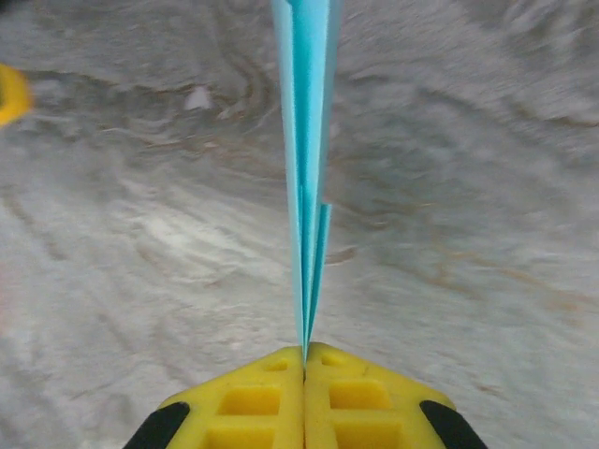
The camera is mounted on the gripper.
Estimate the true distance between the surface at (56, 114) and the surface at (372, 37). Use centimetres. 27.7 cm
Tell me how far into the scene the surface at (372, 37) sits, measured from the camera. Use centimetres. 20.7 cm
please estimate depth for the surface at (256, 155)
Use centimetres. 22.6 cm
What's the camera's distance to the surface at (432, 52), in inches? 7.5 in
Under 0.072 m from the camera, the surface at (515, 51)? nope
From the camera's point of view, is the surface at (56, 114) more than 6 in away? yep
